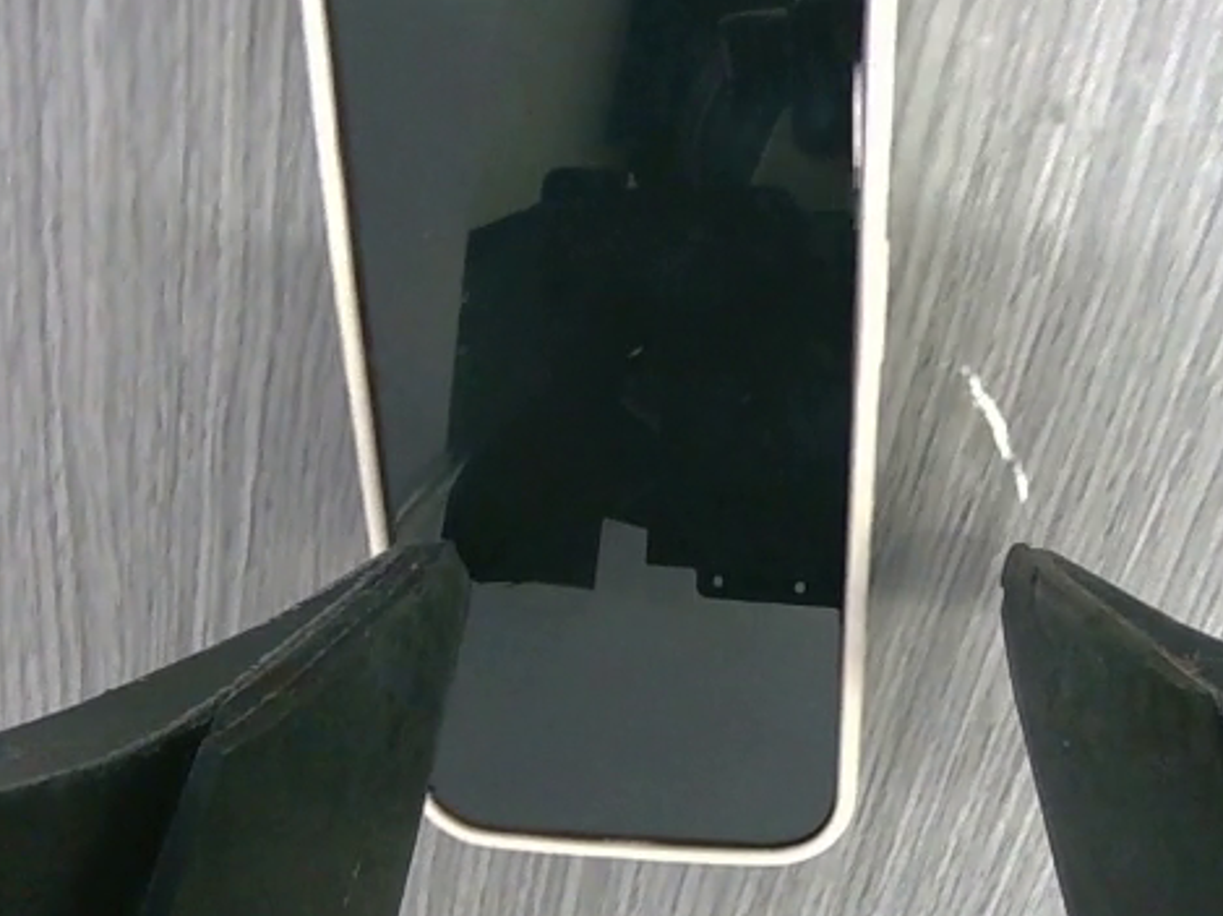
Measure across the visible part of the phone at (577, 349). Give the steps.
Real size ≈ 7.7 cm
Edge pixels: (342, 349), (880, 349)
Size in the image = 880 − 342 = 538 px
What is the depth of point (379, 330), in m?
0.15
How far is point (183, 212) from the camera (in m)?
0.15
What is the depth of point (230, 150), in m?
0.15
